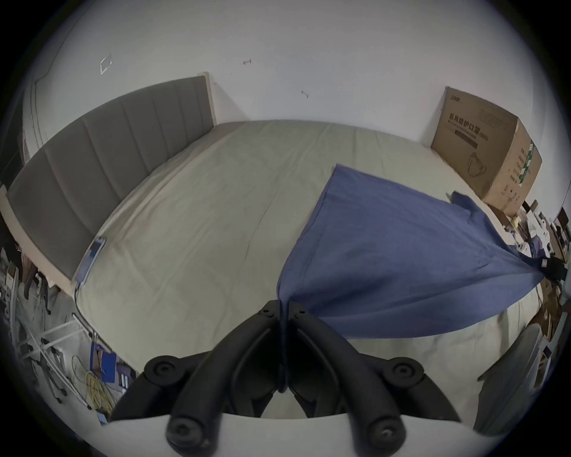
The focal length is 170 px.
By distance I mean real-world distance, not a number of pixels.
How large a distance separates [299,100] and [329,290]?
3.356 ft

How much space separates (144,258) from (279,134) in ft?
2.183

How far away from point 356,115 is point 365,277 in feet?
3.310

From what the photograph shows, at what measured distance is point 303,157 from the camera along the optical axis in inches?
19.48

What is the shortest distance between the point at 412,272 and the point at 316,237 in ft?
0.584

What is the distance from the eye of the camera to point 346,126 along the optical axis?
2.646 feet

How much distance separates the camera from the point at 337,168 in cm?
44.2

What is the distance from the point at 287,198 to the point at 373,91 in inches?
37.24

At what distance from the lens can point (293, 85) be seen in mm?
736

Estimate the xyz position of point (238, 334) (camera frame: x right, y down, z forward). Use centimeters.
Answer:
(-2.2, 5.0, 6.8)

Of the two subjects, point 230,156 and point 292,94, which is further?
point 292,94

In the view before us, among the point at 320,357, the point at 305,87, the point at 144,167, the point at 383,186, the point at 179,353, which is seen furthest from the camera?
the point at 305,87

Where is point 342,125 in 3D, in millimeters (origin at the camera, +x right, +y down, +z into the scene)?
(326, -603, 824)

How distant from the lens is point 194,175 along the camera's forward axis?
44.3 centimetres

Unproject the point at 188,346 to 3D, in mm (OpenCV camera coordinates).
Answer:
(-127, 155, 163)

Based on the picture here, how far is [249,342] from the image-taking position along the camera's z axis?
63 millimetres

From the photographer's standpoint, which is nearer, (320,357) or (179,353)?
(320,357)

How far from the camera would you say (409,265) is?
231 mm

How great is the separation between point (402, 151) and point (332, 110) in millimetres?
479

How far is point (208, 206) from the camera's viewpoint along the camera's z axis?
1.141 feet

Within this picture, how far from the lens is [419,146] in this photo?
73.4 cm

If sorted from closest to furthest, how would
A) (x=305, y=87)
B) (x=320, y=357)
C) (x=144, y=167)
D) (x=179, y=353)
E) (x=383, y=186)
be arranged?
1. (x=320, y=357)
2. (x=179, y=353)
3. (x=383, y=186)
4. (x=144, y=167)
5. (x=305, y=87)

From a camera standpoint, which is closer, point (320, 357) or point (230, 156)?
point (320, 357)
